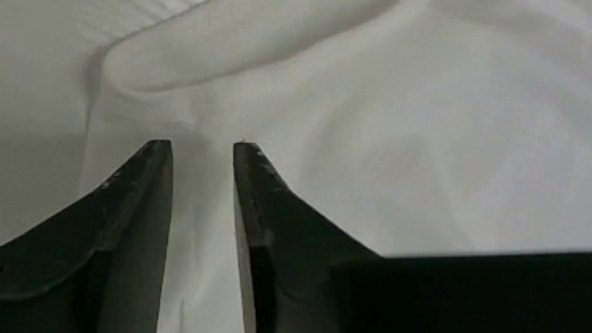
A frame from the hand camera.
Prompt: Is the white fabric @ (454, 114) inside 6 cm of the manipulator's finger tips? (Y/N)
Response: N.

